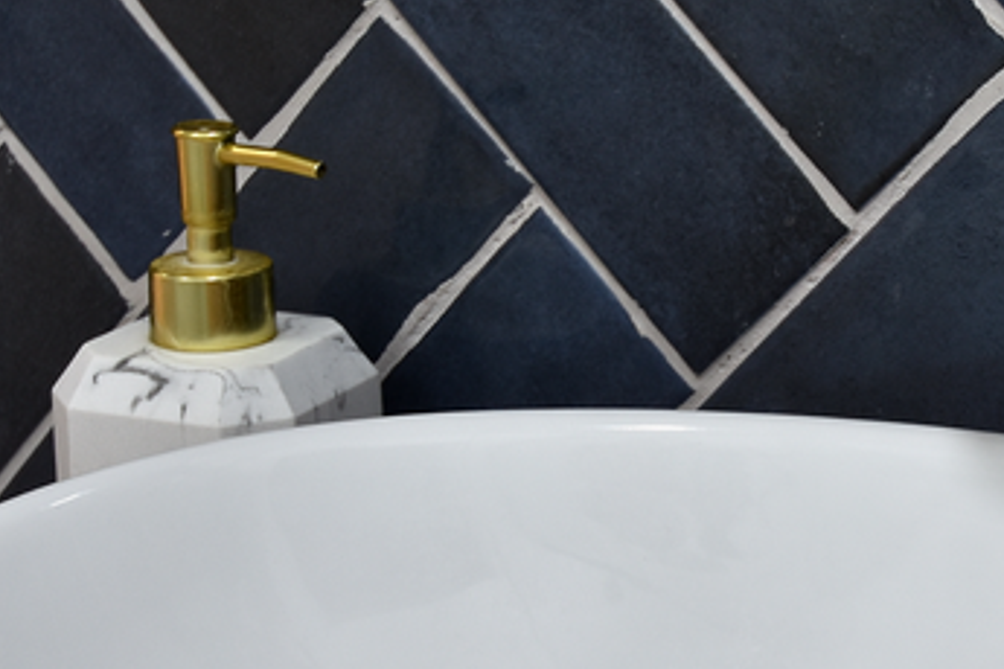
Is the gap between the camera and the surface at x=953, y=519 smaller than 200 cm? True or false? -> true
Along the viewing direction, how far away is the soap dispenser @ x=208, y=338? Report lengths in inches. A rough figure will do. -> Its depth is about 33 in.
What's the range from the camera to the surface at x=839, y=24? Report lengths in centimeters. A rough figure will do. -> 84 cm, roughly.
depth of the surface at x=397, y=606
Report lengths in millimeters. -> It's about 756 mm away.
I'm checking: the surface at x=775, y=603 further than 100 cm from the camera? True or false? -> false
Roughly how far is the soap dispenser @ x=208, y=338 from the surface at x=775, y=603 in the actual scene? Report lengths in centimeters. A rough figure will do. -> They're about 16 cm apart.
